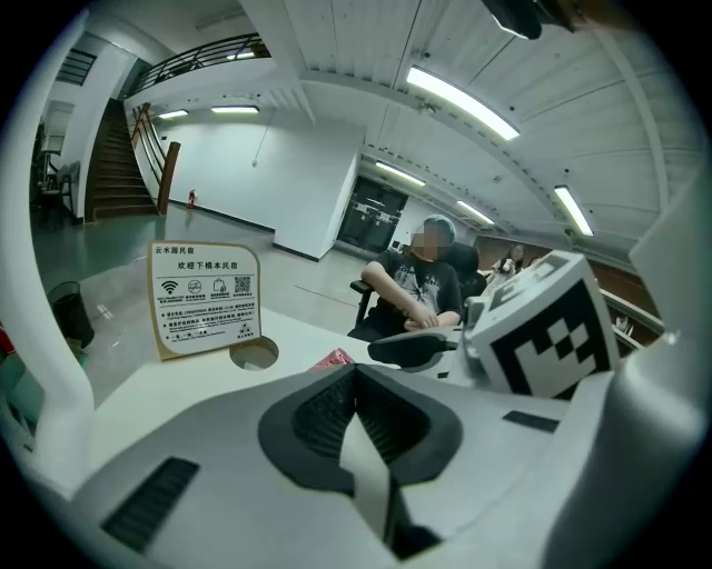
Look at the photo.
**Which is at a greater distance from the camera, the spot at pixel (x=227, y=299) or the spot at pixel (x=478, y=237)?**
spot at pixel (x=478, y=237)

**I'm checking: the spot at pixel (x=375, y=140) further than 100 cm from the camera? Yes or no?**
Yes.

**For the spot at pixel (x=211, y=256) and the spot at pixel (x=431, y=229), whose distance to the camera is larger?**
spot at pixel (x=431, y=229)

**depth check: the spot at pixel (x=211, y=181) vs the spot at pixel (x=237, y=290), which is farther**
spot at pixel (x=211, y=181)

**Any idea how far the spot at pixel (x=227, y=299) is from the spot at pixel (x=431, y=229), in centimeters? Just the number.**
87.3

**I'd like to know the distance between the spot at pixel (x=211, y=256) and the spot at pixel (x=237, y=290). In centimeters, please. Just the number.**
4.8

